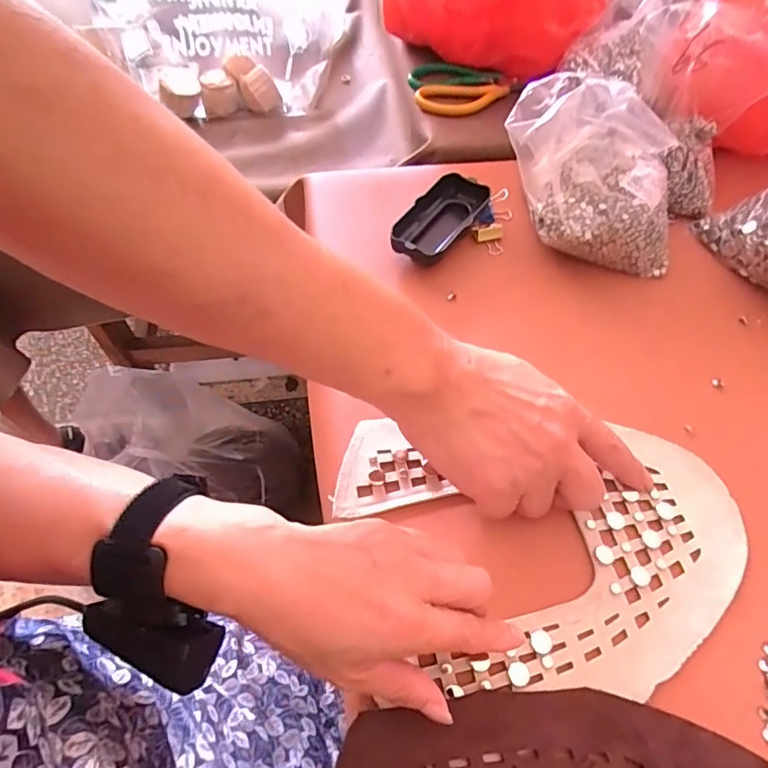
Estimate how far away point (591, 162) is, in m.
0.385
